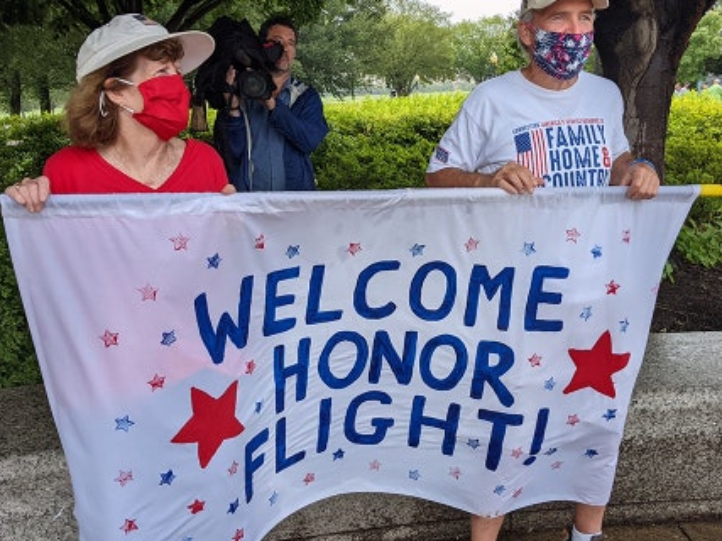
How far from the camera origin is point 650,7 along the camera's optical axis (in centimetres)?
436

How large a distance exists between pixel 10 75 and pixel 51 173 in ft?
102

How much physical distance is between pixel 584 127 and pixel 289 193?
982 millimetres

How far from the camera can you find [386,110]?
47.8ft

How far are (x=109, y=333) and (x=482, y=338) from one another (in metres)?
1.06

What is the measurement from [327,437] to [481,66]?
69.0m

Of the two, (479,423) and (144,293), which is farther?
(479,423)

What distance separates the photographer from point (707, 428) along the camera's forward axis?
126 inches

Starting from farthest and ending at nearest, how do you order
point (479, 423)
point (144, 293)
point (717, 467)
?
point (717, 467)
point (479, 423)
point (144, 293)

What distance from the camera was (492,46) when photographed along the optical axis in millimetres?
66722

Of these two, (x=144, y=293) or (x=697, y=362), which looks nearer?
(x=144, y=293)

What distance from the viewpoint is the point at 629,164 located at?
268cm

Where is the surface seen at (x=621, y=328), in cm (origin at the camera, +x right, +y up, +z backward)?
(80, -18, -265)

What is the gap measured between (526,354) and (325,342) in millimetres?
607

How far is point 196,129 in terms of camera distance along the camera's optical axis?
423 centimetres

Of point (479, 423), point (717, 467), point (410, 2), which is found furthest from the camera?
point (410, 2)

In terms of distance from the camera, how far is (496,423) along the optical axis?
2651 mm

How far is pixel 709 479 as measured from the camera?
3272 mm

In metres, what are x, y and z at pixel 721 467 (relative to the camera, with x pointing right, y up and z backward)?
(1.37, -0.75, -3.27)

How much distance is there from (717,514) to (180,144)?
2.44m

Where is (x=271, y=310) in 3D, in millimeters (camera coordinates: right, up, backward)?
(-245, -109, -2391)

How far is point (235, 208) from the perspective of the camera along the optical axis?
7.50 feet

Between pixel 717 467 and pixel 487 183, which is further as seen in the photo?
pixel 717 467
